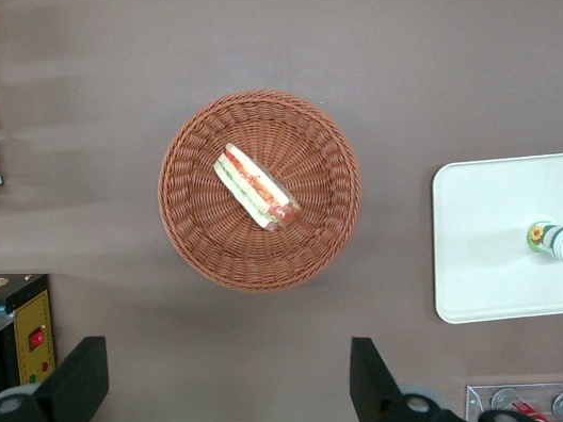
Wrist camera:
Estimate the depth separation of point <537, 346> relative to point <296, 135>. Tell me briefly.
Roughly 3.7 inches.
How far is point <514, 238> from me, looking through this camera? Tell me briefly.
Estimated at 25.8 inches.
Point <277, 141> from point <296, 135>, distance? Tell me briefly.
~1.1 inches
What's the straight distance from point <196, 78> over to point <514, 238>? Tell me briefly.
Somewhere around 21.3 inches.
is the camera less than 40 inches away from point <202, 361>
yes
